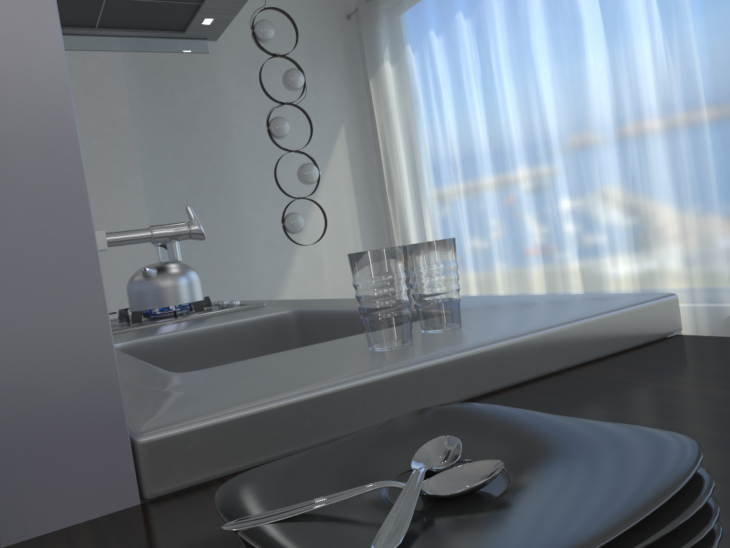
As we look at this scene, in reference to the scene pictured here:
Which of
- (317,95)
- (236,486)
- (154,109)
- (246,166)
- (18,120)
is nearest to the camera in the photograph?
(236,486)

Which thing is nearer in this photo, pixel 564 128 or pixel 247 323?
pixel 247 323

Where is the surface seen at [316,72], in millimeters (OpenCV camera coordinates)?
(-415, -1710, 5367)

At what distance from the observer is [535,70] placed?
151 inches

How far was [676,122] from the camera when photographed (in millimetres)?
3060

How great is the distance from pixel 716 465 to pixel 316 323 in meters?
1.20

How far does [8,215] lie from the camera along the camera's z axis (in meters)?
0.48

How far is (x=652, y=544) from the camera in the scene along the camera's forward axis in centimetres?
28

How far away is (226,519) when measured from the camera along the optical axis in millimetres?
337

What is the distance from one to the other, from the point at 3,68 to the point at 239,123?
4712 mm

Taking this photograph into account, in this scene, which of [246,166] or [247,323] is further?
[246,166]

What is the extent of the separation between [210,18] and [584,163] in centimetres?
218

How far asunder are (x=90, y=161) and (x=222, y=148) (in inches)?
54.9

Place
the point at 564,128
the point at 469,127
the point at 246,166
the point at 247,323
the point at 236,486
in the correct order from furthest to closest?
the point at 246,166
the point at 469,127
the point at 564,128
the point at 247,323
the point at 236,486

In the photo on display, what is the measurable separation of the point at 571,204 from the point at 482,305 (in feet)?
9.24

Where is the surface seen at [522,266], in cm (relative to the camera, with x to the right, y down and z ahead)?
(104, -5, 417)

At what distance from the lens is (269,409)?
1.87 ft

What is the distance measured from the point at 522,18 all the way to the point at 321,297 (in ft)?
8.62

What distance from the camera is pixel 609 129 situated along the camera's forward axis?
134 inches

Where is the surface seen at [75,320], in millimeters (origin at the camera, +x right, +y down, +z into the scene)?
(-227, 37, 496)

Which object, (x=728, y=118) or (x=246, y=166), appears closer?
(x=728, y=118)

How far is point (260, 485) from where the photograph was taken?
38cm

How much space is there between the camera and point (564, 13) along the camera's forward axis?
11.7ft
